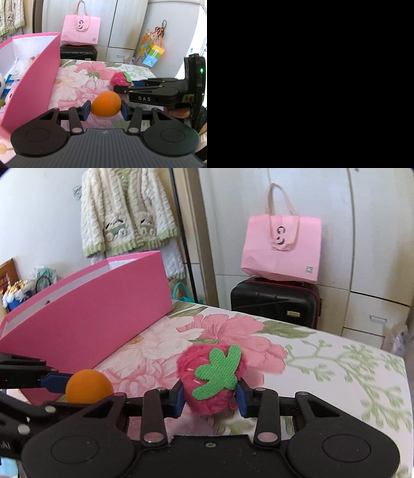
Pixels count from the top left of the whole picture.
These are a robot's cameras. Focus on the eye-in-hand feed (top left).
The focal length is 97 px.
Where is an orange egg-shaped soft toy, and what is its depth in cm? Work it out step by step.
Pixel: (106, 103)
Endpoints: (92, 103), (121, 104)
Size in pixels = √((121 − 92)² + (104 − 103)²) = 29 px
Actual size ≈ 4.1 cm
Distance from the camera = focal length × actual size / size in pixels = 97 × 4.1 / 29 = 13.7 cm
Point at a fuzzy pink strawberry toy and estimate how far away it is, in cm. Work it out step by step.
Pixel: (119, 78)
Endpoints: (110, 80), (130, 78)
Size in pixels = √((130 − 110)² + (80 − 78)²) = 20 px
Actual size ≈ 4.8 cm
Distance from the camera = focal length × actual size / size in pixels = 97 × 4.8 / 20 = 23.3 cm
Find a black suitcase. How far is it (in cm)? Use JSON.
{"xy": [78, 52], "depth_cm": 72.4}
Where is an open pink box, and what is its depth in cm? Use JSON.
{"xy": [32, 82], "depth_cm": 10.1}
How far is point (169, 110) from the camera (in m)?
0.14
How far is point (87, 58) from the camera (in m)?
0.76
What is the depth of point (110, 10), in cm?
73.3
